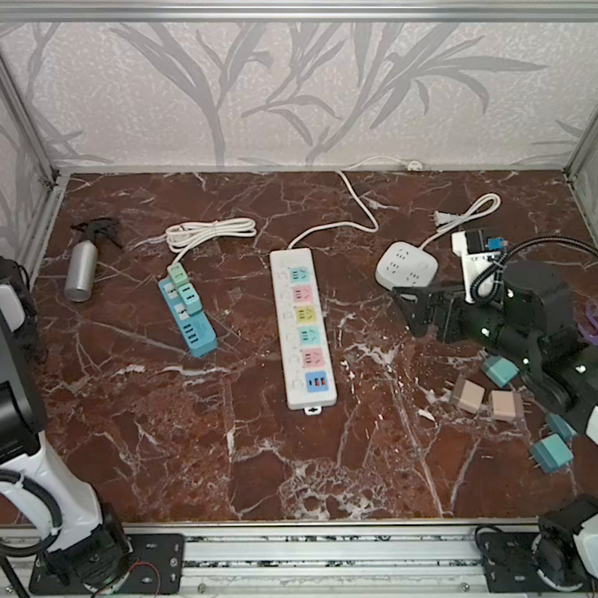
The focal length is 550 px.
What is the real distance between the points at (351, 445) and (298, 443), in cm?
8.4
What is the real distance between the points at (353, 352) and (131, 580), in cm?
46.9
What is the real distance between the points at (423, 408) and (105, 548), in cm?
51.0
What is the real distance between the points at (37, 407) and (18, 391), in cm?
2.2
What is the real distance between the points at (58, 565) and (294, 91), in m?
0.877
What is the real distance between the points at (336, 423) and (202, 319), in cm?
29.0
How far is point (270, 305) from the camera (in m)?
1.021
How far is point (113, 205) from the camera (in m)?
1.197
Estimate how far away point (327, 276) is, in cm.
107.0
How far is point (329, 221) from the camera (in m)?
1.157
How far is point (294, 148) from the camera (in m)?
1.254
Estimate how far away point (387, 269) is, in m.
1.051
